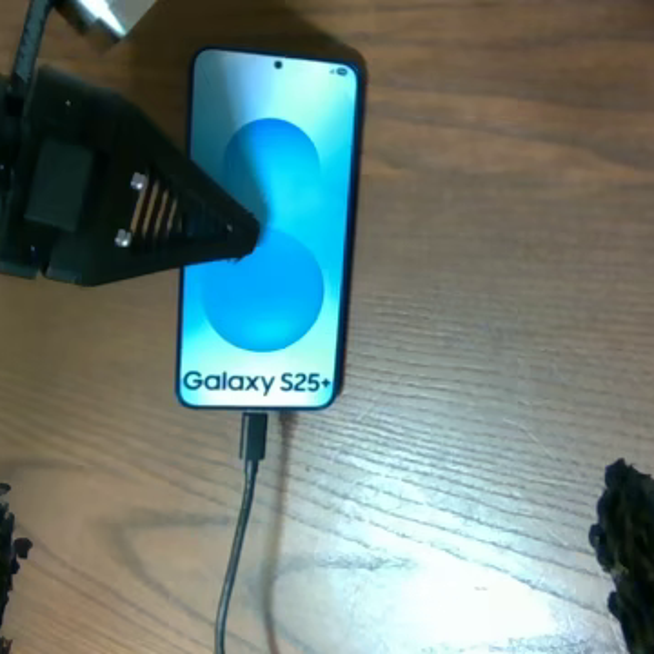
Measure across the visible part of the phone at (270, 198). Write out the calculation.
Actual size ≈ 15.8 cm
Edge pixels: (260, 407), (278, 55)
Size in the image = √((278 − 260)² + (407 − 55)²) = 352 px
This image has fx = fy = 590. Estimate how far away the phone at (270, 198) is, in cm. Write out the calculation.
Distance from the camera = focal length × actual size / size in the image = 590 × 15.8 / 352 = 26.5 cm
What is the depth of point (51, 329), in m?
0.363
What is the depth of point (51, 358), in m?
0.366
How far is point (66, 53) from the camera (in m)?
0.335
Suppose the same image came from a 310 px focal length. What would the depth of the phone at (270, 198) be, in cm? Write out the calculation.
Distance from the camera = focal length × actual size / size in the image = 310 × 15.8 / 352 = 13.9 cm
